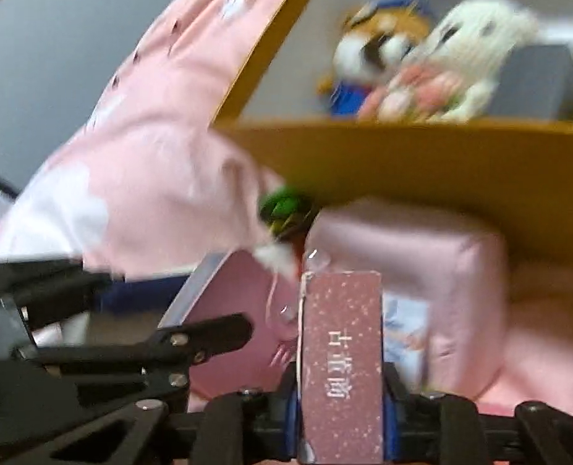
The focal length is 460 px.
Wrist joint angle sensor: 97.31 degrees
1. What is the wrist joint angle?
The wrist joint angle is 97.31 degrees.
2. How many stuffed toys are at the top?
There appear to be two stuffed toys at the top.
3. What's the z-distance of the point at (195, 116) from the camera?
around 291 mm
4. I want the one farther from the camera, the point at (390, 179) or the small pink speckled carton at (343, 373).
the point at (390, 179)
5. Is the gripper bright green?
No, the gripper is black.
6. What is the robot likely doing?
It seems to be picking up or moving a small boxed item with its gripper.
